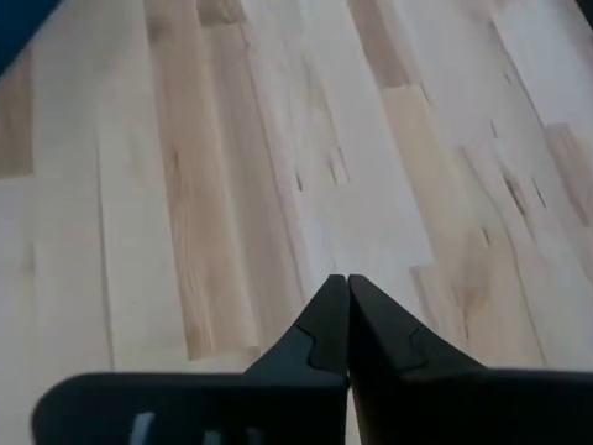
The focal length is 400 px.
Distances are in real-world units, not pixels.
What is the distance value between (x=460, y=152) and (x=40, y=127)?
345mm

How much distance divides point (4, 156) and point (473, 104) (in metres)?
0.393

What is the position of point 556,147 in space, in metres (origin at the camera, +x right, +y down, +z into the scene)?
(0.233, -0.067, 0.351)

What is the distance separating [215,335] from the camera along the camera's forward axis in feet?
0.877

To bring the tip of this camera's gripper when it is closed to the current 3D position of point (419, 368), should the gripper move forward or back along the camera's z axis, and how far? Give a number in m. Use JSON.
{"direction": "back", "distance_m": 0.050}

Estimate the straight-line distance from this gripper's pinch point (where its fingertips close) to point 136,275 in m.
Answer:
0.210

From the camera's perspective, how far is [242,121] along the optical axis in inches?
13.21

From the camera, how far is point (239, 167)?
31.9cm

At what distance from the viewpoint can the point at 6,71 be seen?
0.335m

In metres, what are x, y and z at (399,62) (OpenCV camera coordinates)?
(0.097, -0.150, 0.373)

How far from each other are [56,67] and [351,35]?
264mm

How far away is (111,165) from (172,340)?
0.145 m

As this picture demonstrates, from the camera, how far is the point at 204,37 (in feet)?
1.204

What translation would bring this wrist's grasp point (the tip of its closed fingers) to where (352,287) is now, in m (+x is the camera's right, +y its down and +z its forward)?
(0.001, -0.004, -0.013)

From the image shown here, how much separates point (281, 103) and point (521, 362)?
27.6 cm

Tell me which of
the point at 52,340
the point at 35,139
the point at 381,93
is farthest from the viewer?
the point at 381,93

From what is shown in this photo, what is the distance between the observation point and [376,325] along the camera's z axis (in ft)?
0.242

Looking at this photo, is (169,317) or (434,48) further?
(434,48)

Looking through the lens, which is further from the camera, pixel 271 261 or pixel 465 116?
pixel 465 116

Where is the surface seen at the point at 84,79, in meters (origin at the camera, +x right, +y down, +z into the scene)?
(-0.178, -0.120, 0.339)

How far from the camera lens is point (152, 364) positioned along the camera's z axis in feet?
0.842

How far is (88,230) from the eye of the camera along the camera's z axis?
0.289m

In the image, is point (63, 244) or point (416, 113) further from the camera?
point (416, 113)

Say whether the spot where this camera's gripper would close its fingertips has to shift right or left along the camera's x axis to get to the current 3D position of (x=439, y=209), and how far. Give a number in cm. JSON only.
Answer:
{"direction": "right", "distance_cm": 10.2}

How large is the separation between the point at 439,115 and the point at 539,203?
0.370 feet

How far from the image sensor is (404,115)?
0.351m

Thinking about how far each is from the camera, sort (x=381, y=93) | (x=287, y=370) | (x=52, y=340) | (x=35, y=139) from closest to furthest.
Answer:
(x=287, y=370) < (x=52, y=340) < (x=35, y=139) < (x=381, y=93)
